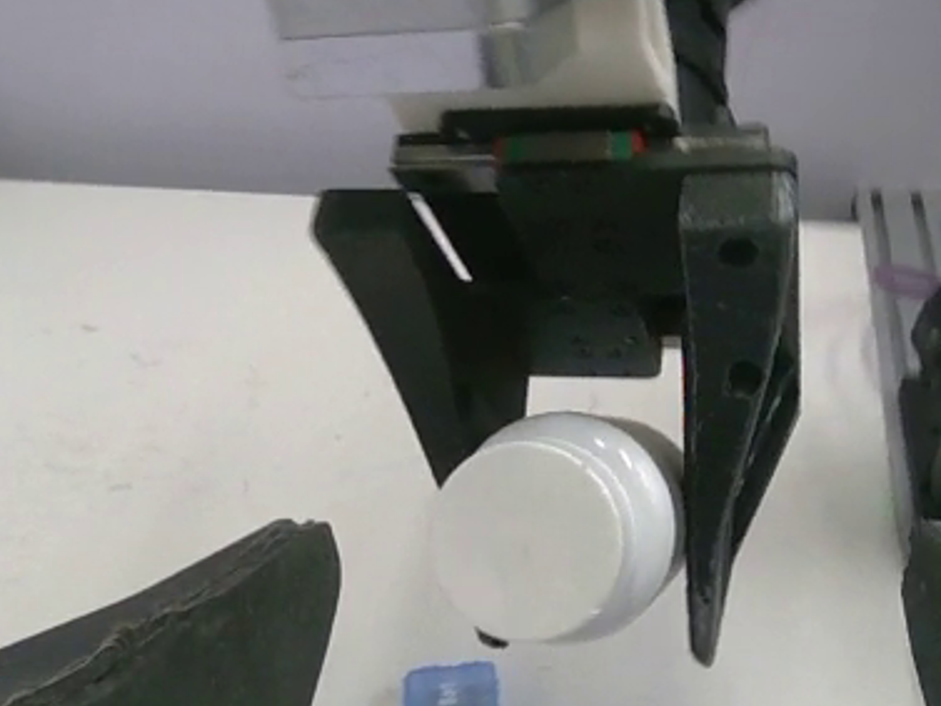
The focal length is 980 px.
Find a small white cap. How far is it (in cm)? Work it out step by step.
Location: (557, 527)
Opposite edges: (433, 527), (680, 527)
Apparent size = 680 - 433 = 247 px
Actual size ≈ 5.1 cm
Distance from the camera = focal length × actual size / apparent size = 980 × 5.1 / 247 = 20.2 cm
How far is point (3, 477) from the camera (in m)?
0.529
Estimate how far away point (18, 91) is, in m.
0.731
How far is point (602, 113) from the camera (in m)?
0.192
